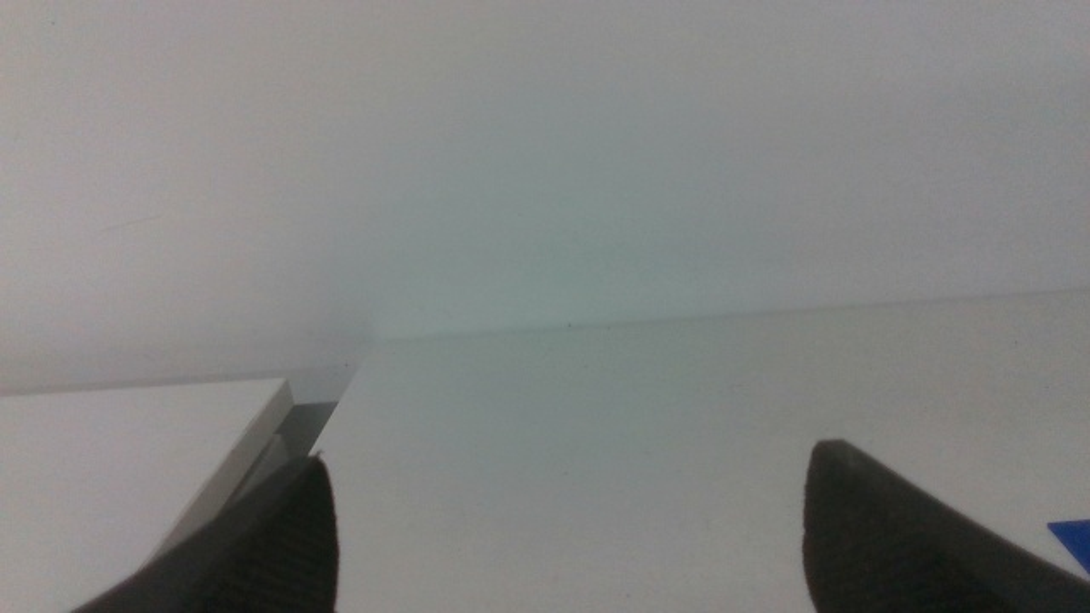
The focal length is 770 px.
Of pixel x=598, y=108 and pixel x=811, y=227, pixel x=598, y=108 is higher.
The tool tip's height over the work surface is 0.195 m.
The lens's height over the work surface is 0.269 m.
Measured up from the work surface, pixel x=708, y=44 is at 0.220 m.
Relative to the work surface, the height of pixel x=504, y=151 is 0.156 m.
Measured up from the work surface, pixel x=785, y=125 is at 0.156 m.
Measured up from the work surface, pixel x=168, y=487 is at 0.000 m.
